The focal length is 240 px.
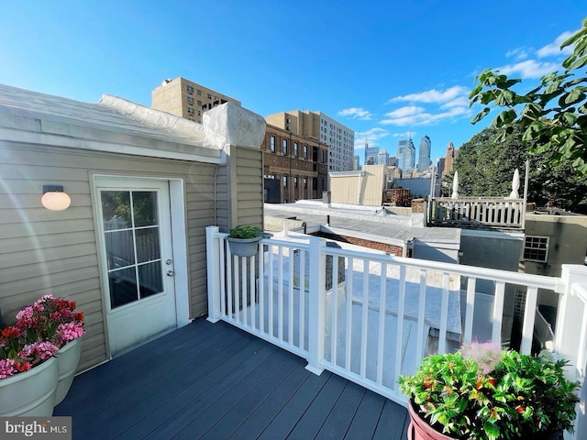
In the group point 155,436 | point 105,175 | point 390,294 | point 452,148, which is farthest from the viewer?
point 452,148

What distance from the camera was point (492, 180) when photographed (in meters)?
16.6

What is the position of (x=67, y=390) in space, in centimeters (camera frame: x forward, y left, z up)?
(181, 172, -130)

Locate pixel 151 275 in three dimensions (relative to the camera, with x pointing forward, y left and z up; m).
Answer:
(2.82, 1.67, -0.66)

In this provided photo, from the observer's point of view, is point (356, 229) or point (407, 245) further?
point (356, 229)

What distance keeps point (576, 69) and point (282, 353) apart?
9.87ft

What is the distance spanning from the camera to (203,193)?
3.03 meters

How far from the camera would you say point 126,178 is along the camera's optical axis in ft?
8.05

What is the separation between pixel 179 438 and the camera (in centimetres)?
154

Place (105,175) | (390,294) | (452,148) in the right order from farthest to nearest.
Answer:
(452,148) → (390,294) → (105,175)

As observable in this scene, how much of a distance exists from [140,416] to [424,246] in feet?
20.7

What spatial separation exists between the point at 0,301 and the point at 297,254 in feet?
12.9

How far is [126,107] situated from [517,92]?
5.27m

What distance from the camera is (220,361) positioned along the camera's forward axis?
7.50 feet

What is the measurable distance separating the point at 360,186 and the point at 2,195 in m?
14.0

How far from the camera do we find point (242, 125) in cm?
304

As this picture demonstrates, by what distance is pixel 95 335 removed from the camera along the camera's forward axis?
2.24 metres

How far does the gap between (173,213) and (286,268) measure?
2.42 meters

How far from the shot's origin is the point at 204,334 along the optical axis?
108 inches

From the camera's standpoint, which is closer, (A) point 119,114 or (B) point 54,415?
(B) point 54,415

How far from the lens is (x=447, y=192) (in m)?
24.8

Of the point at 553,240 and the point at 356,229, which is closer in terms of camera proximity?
the point at 356,229

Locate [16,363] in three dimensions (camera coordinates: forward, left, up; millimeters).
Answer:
(1273, 1478, -767)
